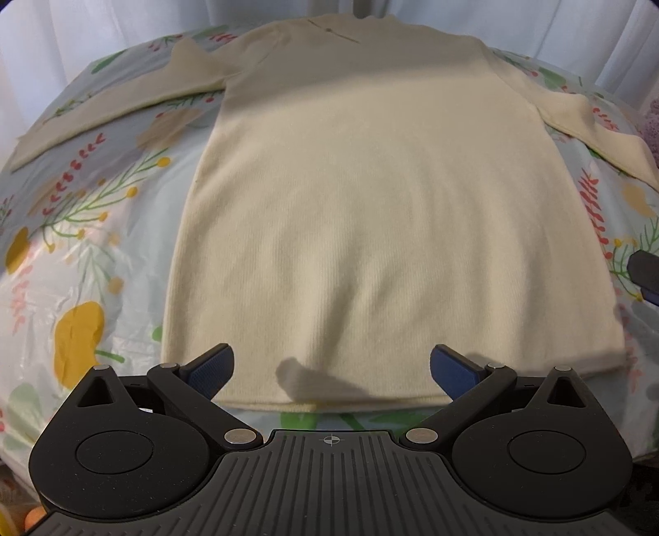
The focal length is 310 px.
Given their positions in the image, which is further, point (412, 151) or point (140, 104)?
point (140, 104)

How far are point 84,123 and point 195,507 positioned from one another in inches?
19.42

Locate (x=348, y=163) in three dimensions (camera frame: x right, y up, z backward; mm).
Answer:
(15, 91, -247)

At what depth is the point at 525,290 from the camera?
0.20 meters

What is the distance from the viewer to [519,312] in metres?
0.19

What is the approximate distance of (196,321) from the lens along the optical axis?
19.0cm

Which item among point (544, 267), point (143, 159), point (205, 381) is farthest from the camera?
point (143, 159)

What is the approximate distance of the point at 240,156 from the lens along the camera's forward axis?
0.25 metres

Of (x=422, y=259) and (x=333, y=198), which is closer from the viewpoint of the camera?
(x=422, y=259)

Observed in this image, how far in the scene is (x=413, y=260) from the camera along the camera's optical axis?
21.0cm

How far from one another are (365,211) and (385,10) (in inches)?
19.37

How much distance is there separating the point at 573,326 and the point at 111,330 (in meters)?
0.36

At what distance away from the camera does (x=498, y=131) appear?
27.9 centimetres

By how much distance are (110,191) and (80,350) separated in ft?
0.51

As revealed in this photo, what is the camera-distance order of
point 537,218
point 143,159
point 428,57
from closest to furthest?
point 537,218
point 143,159
point 428,57

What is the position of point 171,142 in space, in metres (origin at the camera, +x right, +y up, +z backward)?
(-0.163, 0.134, -0.266)

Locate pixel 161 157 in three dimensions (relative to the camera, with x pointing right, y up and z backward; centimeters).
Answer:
(-16.7, 11.4, -25.7)

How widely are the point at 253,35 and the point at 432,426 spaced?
1.677 ft

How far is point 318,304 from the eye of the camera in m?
0.19

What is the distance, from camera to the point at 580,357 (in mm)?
179

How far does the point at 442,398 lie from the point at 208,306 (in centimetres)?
16.3

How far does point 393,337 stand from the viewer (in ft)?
0.62

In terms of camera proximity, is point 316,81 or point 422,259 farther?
point 316,81
